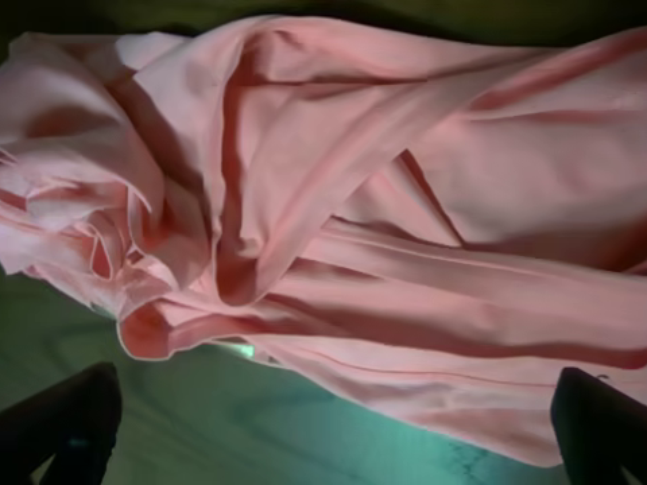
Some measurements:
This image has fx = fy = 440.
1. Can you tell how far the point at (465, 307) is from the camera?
Around 18.9 centimeters.
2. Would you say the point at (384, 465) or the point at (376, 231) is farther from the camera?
The point at (384, 465).
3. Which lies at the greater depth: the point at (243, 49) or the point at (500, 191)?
The point at (243, 49).
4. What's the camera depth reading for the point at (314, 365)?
Around 23.1 centimeters.
